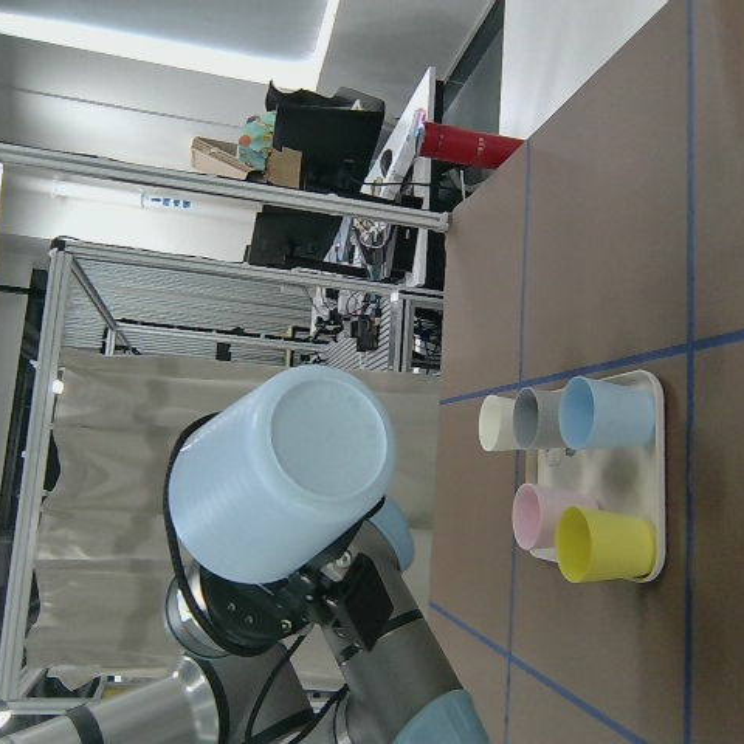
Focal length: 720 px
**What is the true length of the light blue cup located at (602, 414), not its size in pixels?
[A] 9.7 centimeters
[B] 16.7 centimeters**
A

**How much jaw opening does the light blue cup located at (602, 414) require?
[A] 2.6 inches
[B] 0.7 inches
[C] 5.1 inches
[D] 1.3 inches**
A

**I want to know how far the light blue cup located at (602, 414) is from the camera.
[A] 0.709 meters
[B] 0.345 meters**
A

